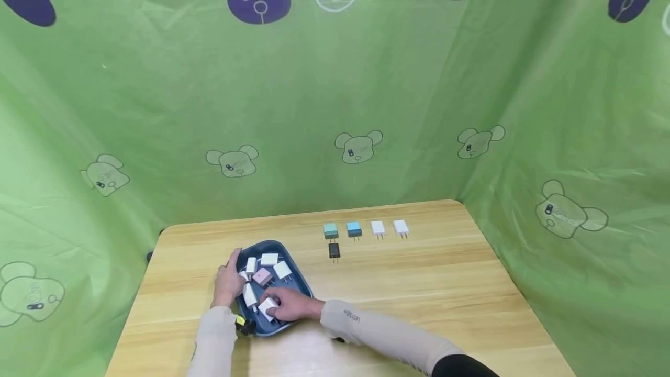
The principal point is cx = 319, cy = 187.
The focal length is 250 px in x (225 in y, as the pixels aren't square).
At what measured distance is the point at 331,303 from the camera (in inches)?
19.37

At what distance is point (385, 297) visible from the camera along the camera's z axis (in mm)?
639

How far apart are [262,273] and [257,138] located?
393mm

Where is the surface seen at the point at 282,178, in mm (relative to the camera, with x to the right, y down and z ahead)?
(-103, -27, 712)

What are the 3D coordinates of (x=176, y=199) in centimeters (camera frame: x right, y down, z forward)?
(-40.9, 3.8, 72.4)

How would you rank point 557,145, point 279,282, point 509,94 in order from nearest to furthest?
1. point 557,145
2. point 509,94
3. point 279,282

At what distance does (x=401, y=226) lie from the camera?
787mm

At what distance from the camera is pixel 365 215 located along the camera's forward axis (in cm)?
82.9

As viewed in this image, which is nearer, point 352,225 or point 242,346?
point 242,346

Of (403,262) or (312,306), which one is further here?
(403,262)

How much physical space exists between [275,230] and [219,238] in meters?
0.170

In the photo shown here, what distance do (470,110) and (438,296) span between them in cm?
51.1

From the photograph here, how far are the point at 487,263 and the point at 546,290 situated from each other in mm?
162

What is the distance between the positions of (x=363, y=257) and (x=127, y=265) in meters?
0.630

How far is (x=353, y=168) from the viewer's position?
2.318 ft

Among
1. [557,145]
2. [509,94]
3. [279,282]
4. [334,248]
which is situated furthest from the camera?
[334,248]

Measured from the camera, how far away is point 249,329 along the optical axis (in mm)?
525

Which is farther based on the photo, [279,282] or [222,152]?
[279,282]

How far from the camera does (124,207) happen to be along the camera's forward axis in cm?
65.8

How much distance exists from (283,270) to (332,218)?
236 millimetres

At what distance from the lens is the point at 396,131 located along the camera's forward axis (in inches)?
24.64

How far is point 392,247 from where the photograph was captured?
75.1cm

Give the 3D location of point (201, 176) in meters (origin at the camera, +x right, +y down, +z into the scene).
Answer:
(-0.306, -0.030, 0.654)
